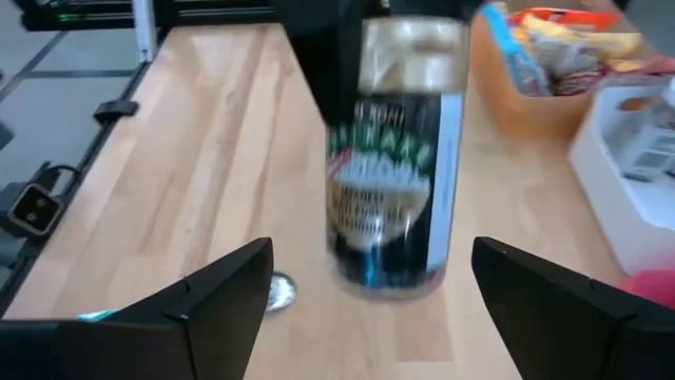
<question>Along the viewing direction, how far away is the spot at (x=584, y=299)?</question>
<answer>6.4 centimetres</answer>
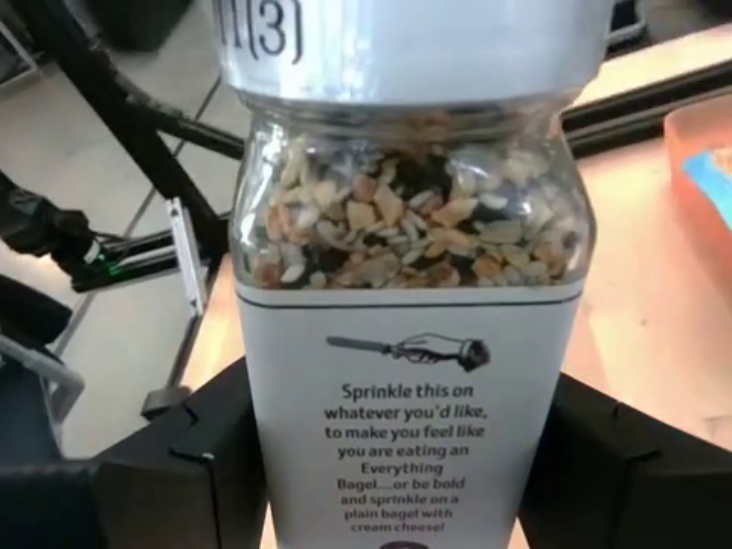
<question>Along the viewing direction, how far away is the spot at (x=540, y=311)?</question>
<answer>5.9 centimetres</answer>
